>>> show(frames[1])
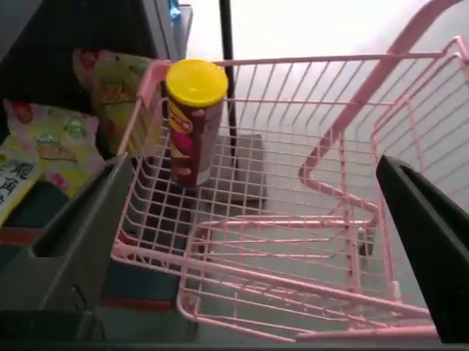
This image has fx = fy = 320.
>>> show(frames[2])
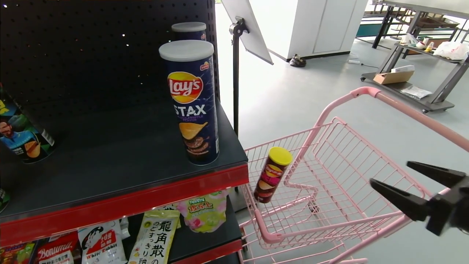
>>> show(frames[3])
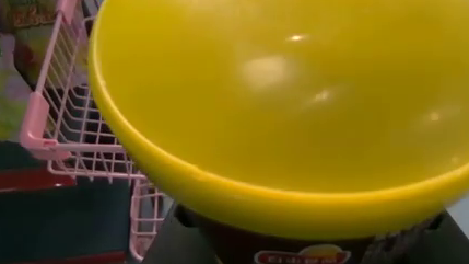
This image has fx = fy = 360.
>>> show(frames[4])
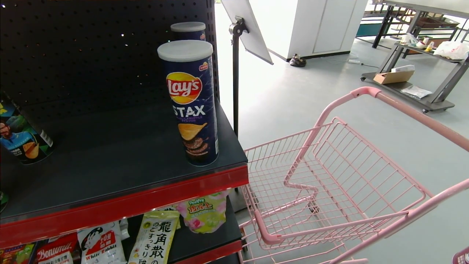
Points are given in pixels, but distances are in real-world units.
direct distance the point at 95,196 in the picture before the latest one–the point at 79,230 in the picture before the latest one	9.5 centimeters
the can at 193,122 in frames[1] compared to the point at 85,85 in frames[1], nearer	the can at 193,122 in frames[1]
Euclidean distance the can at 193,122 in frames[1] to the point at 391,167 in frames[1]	28.9 centimeters
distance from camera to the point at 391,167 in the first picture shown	11.4 centimeters
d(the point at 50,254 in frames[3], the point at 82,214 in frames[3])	11.6 centimeters
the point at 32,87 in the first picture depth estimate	69.2 centimeters
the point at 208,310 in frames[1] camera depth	98.0 centimeters
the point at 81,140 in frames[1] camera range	49.1 centimeters
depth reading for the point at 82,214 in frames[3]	101.0 centimeters
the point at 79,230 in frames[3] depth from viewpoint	99.2 centimeters
